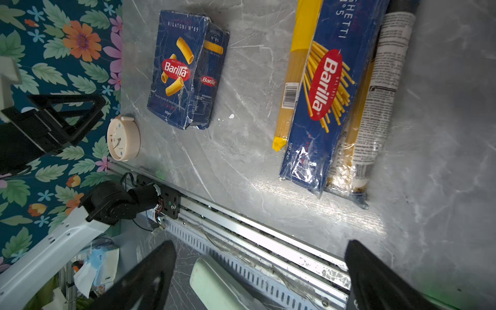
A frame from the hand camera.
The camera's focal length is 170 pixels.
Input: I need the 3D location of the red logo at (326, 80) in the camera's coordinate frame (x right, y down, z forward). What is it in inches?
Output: (3.3, -3.2, 8.6)
